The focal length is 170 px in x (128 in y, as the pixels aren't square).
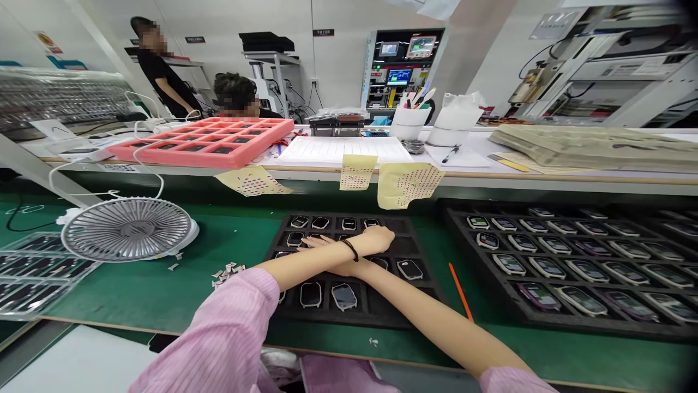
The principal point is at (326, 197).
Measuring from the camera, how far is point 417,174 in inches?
13.87

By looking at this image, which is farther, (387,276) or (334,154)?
(334,154)

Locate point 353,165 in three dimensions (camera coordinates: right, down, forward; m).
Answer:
(0.054, -0.085, 0.349)

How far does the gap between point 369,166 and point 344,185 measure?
8.5 cm

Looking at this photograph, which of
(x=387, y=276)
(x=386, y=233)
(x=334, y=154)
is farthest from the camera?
(x=334, y=154)

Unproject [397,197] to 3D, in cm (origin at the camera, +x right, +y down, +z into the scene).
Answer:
(17.1, -0.1, 41.8)

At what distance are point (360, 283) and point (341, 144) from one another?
0.427 meters

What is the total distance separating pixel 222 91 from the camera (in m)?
0.842

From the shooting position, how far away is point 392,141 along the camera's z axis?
0.474 m

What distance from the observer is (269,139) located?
1.478ft

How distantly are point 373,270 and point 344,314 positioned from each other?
0.341 ft

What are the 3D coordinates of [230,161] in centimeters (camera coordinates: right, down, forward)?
(-18.7, -9.5, 33.8)

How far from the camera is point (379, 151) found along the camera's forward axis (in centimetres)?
41.9

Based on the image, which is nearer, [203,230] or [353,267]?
[353,267]

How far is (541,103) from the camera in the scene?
0.961 m

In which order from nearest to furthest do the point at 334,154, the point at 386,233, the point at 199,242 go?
the point at 386,233, the point at 334,154, the point at 199,242

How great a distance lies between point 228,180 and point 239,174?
47 millimetres

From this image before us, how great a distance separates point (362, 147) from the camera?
44.4 centimetres

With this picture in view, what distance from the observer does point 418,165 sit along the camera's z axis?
32.9 cm

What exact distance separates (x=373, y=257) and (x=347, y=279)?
91 millimetres

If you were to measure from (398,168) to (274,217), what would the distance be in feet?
1.281

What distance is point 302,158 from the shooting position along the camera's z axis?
15.66 inches
